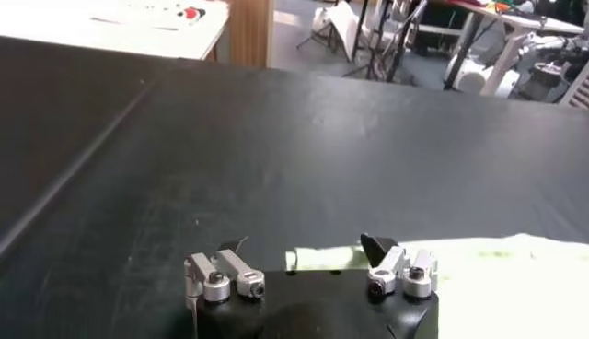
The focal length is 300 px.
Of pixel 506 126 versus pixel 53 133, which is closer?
pixel 53 133

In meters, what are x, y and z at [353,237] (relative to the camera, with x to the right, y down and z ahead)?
(0.054, 0.061, 0.276)

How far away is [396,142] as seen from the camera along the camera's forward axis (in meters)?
0.413

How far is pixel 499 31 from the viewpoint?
9.786 ft

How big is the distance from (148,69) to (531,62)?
343.2cm

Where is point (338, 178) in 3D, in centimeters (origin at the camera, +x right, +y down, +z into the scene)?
(4.8, 0.9, 33.9)

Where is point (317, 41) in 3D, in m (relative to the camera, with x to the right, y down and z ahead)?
(0.256, -1.479, 3.478)

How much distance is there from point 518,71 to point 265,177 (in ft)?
10.981

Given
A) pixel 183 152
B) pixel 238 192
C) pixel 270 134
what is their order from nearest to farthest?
pixel 238 192 → pixel 183 152 → pixel 270 134

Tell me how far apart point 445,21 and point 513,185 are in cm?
378.4

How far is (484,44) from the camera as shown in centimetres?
306.9

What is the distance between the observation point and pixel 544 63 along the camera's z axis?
2748mm

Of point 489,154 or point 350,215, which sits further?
point 489,154

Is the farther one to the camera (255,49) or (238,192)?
(255,49)

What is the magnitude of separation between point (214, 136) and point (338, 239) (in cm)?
19.7

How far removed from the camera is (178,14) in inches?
28.54

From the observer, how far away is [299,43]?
3378mm

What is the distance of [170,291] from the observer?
0.215 meters

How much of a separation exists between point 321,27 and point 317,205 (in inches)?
139.73

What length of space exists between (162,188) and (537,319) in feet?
1.097

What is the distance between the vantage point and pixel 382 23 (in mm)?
2123

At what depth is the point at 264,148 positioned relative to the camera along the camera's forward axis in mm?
365

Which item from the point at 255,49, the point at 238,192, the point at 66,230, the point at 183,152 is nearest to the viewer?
the point at 66,230
